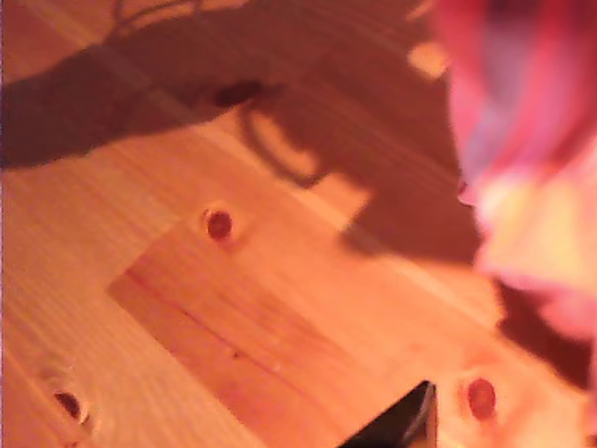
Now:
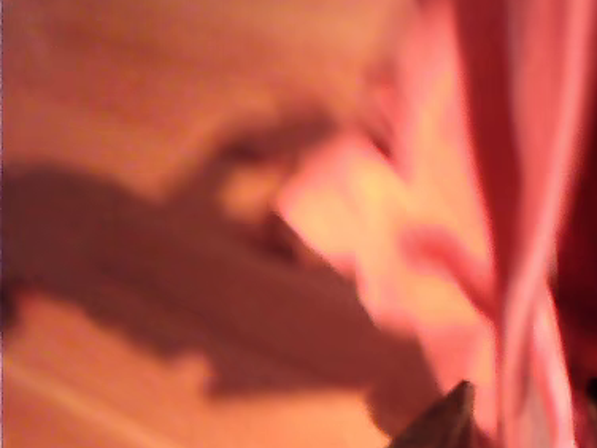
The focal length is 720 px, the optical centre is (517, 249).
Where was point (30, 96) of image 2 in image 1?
out of view
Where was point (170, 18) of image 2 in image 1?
out of view
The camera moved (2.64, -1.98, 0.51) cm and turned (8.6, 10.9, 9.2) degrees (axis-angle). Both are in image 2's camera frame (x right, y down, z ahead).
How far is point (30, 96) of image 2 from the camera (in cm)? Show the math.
In image 1: out of view, so can't triangulate
Depth by eye ≈ 45.4 cm
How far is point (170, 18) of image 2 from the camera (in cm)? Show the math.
In image 1: out of view, so can't triangulate
Depth by eye ≈ 49.2 cm
